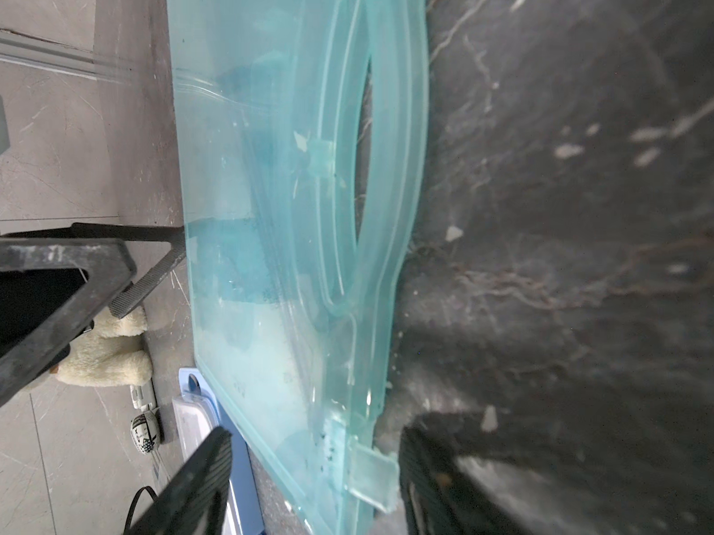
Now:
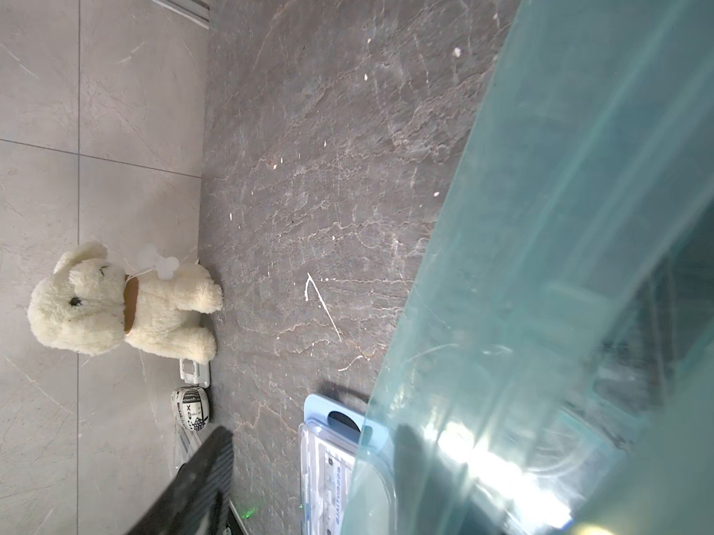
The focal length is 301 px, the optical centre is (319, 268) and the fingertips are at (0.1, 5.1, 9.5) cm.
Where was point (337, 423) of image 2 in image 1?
[193, 385]
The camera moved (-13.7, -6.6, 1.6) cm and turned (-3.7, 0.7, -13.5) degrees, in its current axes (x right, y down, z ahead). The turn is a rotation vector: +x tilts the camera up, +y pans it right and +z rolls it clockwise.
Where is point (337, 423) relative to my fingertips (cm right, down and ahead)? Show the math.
Match in image 1: (193, 385)
Lens distortion: small
Without the rotation = (193, 385) rotated by (3.7, -0.7, 13.5) degrees = (170, 332)
Disparity in x = 170 - 337 = -167 px
Pixels from centre = 170 - 319 = -149 px
Depth = (focal length × move right - pixels from centre × move ahead) / disparity = (301 × (-13.7) - (-149) × 1.6) / (-167) = (-4123.7 - (-238.4)) / (-167) = -3885.3 / (-167) = 23.3 cm
Right of the camera ≈ 1.5 cm
Down from the camera ≈ 11.2 cm
From the fingertips = (right, down, depth) - fingertips = (1.5, 11.2, 23.3) - (0.1, 5.1, 9.5) = (1.4, 6.1, 13.8) cm
Between the fingers? no
